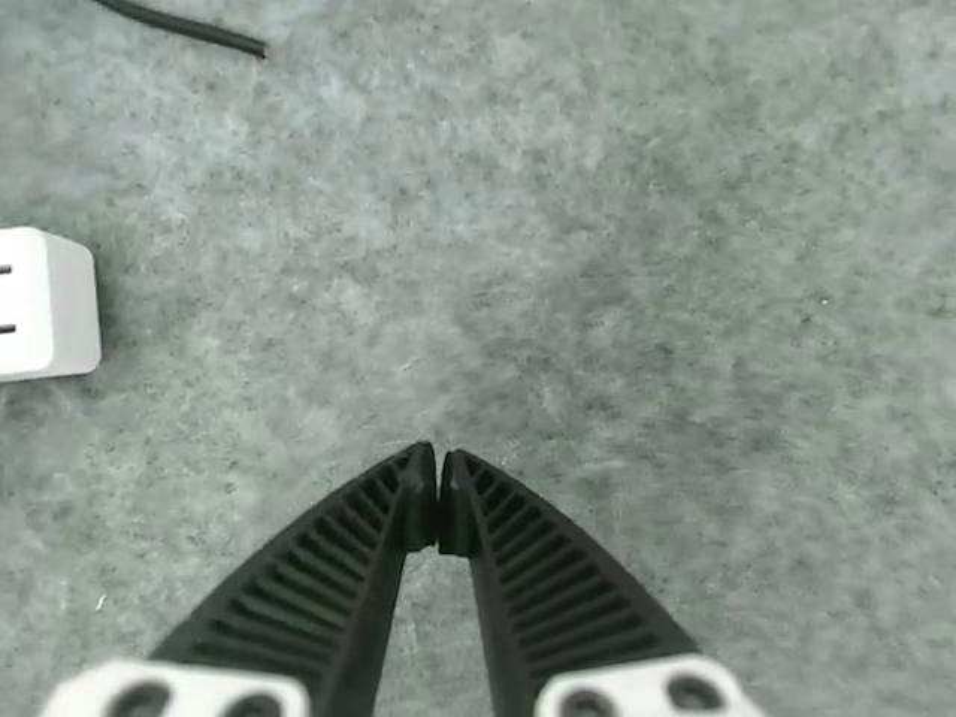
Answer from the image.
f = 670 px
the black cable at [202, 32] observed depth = 158 millimeters
